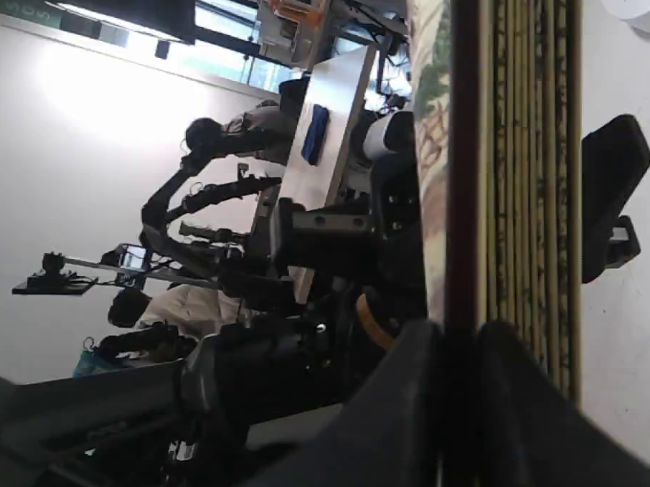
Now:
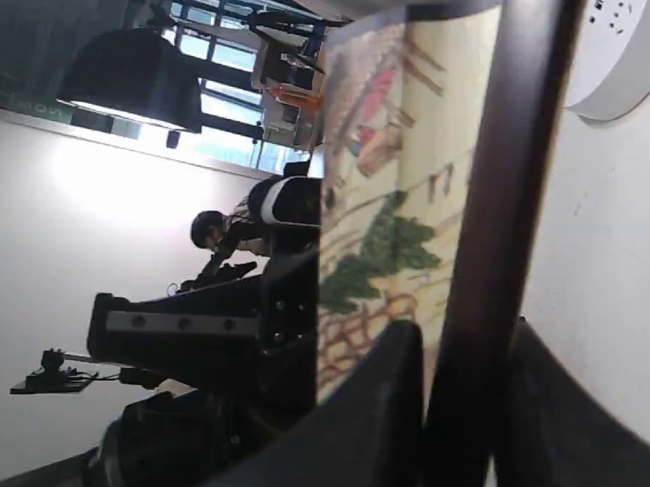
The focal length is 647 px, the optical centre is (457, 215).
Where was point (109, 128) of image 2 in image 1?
[97, 35]
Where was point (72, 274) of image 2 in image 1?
[66, 183]
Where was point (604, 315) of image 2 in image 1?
out of view
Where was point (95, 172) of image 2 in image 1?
[85, 80]
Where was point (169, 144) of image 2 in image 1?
[159, 54]
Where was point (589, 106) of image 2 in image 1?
[649, 20]
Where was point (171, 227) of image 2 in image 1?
[164, 140]
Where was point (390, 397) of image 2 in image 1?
on the gripper
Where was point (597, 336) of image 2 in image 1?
[647, 248]
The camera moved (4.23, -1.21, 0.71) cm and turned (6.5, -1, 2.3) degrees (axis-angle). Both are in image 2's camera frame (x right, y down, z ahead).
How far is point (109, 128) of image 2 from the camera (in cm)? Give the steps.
Same point in image 1: (97, 35)
Lens distortion: small
Without the rotation = (97, 35) rotated by (-6.5, 1, -2.3) degrees = (114, 127)
Disparity in x = 114 - 109 = 5 px, too small to triangulate
Depth by eye ≈ 483.2 cm
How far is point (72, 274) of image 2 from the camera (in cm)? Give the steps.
Same point in image 1: (66, 183)
Lens distortion: small
Without the rotation = (66, 183) rotated by (-6.5, 1, -2.3) degrees = (81, 272)
Disparity in x = 81 - 72 = 9 px, too small to triangulate
Depth by eye ≈ 379.7 cm
